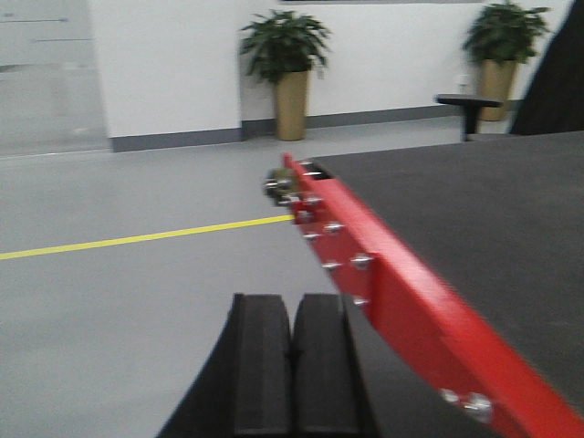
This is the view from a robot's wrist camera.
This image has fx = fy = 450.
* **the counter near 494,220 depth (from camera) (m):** 0.56
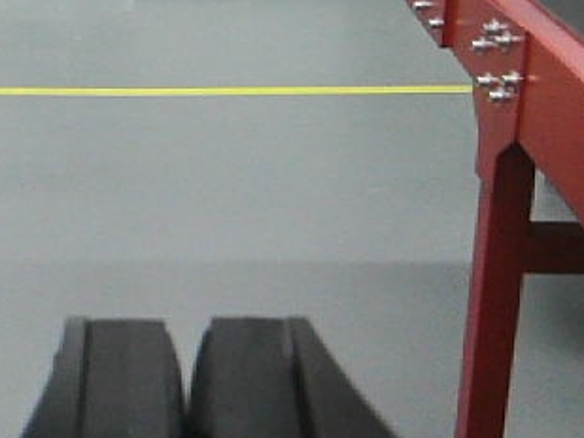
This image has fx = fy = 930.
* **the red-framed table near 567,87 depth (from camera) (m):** 0.76
